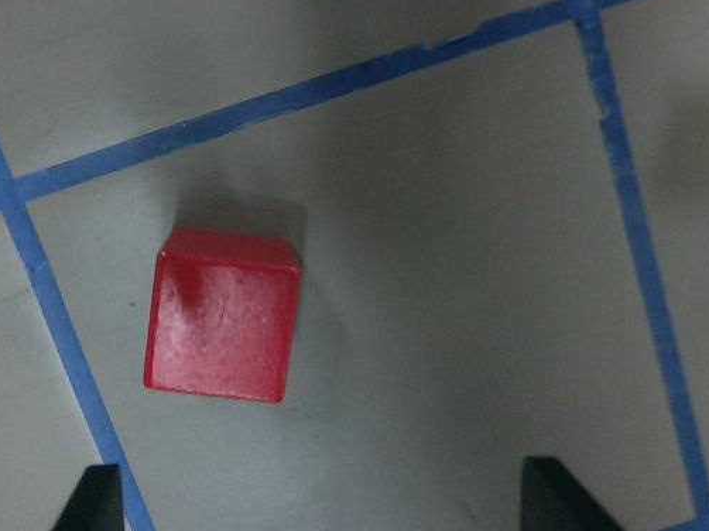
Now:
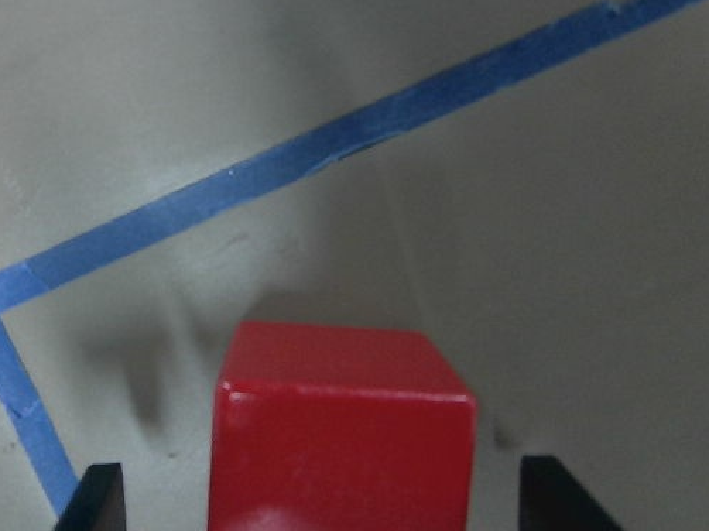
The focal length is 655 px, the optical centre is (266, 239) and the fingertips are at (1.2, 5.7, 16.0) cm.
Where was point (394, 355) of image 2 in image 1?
[265, 247]
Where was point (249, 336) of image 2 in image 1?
[184, 230]
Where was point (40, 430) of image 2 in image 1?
[46, 281]
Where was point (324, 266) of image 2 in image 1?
[236, 190]
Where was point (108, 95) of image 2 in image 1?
[109, 68]
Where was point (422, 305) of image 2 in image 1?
[290, 221]
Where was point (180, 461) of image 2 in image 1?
[136, 308]
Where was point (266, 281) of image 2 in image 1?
[199, 197]
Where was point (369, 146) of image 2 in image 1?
[273, 117]
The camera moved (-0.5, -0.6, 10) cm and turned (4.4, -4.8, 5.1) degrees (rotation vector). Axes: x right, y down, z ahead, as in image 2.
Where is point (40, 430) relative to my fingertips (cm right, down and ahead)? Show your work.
Same point in image 1: (46, 281)
Lens distortion: small
Without the rotation = (46, 281) rotated by (-4.4, 4.8, -5.1) degrees = (111, 347)
Shift in y = 347 - 430 = -83 px
Pixels from centre = 347 - 239 = 108 px
Depth = (focal length × move down - pixels from centre × move ahead) / shift = (655 × (-0.6) - 108 × 10) / (-83) = (-393 - 1080) / (-83) = -1473 / (-83) = 17.7 cm
Right of the camera = (x - centre x) × depth / focal length = (40 - 266) × 17.7 / 655 = -6.1 cm
Down from the camera = (y - centre y) × depth / focal length = (430 - 239) × 17.7 / 655 = 5.2 cm
From the fingertips = (right, down, depth) - fingertips = (-6.1, 5.2, 17.7) - (1.2, 5.7, 16.0) = (-7.3, -0.5, 1.7) cm
Would the fingertips close on that exact spot? no
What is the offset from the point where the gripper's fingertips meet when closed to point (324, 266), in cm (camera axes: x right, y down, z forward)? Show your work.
Same point in image 1: (236, 190)
Lens distortion: small
Without the rotation = (236, 190) rotated by (-4.4, 4.8, -5.1) degrees = (289, 241)
Shift in x = 289 - 324 = -35 px
Pixels from centre = 289 - 266 = 23 px
Depth = (focal length × move right - pixels from centre × move ahead) / shift = (655 × (-0.5) - 23 × 10) / (-35) = (-327.5 - 230) / (-35) = -557.5 / (-35) = 15.9 cm
Right of the camera = (x - centre x) × depth / focal length = (324 - 266) × 15.9 / 655 = 1.4 cm
Down from the camera = (y - centre y) × depth / focal length = (266 - 239) × 15.9 / 655 = 0.7 cm
From the fingertips = (right, down, depth) - fingertips = (1.4, 0.7, 15.9) - (1.2, 5.7, 16.0) = (0.2, -5.0, -0.1) cm
Would the fingertips close on that exact spot? no
